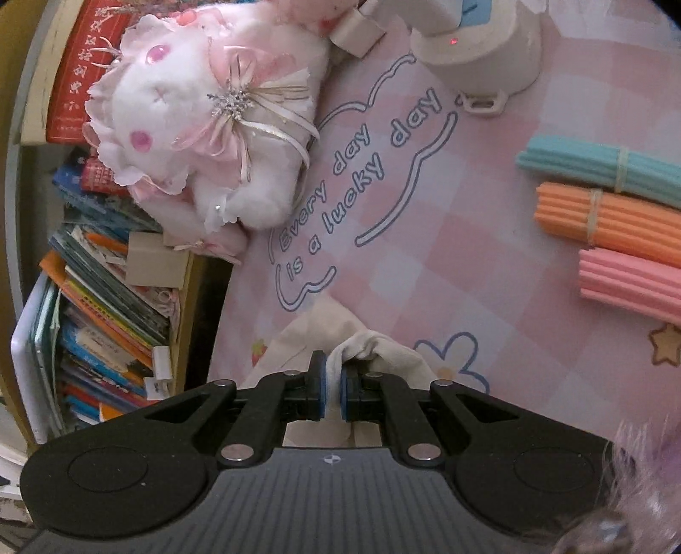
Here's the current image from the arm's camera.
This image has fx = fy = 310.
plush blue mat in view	nope
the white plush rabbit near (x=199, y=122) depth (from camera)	0.166 metres
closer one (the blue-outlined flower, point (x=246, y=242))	the blue-outlined flower
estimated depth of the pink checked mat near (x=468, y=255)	0.114 metres
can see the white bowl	nope
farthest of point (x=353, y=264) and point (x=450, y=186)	point (x=353, y=264)
